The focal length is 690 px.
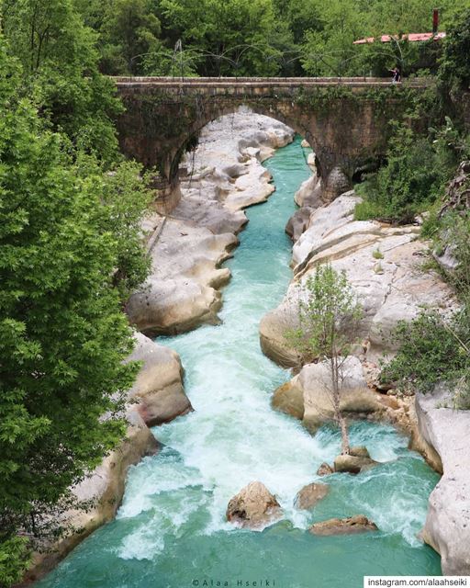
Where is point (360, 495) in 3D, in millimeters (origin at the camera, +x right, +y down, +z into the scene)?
(2850, 4583, 15750)

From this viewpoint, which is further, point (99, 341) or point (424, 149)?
point (424, 149)

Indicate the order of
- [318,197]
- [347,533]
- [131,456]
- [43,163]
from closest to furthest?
[43,163], [347,533], [131,456], [318,197]

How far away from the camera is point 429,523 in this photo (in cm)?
1402

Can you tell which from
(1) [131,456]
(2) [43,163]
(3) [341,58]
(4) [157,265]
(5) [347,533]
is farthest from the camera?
(3) [341,58]

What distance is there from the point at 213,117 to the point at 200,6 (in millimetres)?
21866

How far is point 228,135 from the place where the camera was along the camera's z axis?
165ft

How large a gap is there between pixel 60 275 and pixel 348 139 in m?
23.4

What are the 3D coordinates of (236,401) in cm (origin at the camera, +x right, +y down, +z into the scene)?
(4, 316, 2027)

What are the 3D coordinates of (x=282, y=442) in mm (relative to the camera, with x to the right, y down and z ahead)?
(1248, 3914, 18281)

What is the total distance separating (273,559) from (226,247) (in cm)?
2001

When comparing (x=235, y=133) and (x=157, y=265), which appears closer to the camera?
(x=157, y=265)

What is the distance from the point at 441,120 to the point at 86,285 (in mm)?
22993

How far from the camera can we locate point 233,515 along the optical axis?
1526 centimetres

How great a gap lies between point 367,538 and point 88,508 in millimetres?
5878

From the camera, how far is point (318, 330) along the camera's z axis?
57.3 feet

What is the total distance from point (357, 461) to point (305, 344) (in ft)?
13.4

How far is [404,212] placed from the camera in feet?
86.9

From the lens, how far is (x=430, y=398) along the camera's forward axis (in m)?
17.0

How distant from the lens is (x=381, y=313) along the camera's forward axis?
20.2 metres

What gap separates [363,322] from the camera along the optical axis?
2097 centimetres

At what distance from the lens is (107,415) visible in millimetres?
17125

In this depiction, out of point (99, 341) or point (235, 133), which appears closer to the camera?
point (99, 341)
